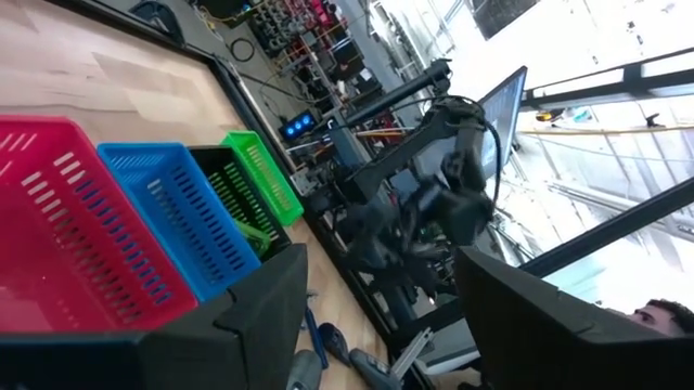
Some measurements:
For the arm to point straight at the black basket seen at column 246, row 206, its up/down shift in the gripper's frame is 12.5 cm down.
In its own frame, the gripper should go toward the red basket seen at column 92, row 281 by 19.8 cm to the left and 8.8 cm down.
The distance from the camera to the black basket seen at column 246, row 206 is 49.9 cm.
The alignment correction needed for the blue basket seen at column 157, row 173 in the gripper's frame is 21.3 cm to the left and 4.6 cm down.
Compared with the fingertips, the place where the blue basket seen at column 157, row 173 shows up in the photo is higher.
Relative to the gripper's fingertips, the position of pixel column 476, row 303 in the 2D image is lower.
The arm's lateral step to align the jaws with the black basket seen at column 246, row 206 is 15.8 cm to the left.
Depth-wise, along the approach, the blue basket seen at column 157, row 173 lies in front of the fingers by 25.7 cm.
